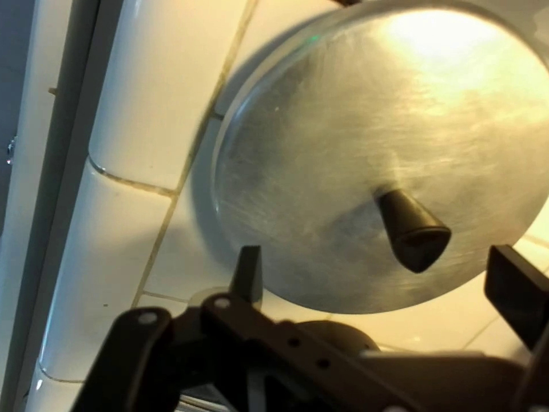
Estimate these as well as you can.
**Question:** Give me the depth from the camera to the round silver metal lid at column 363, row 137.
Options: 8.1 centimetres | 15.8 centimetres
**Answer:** 15.8 centimetres

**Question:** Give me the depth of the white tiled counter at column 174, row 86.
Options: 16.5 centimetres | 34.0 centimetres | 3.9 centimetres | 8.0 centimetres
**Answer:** 16.5 centimetres

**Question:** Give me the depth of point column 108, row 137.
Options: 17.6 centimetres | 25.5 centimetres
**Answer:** 17.6 centimetres

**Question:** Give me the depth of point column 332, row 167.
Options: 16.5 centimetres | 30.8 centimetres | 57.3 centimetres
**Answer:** 16.5 centimetres

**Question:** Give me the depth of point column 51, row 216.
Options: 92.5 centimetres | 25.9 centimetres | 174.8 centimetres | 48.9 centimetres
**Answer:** 25.9 centimetres

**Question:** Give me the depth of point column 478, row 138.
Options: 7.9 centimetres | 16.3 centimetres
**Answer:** 16.3 centimetres

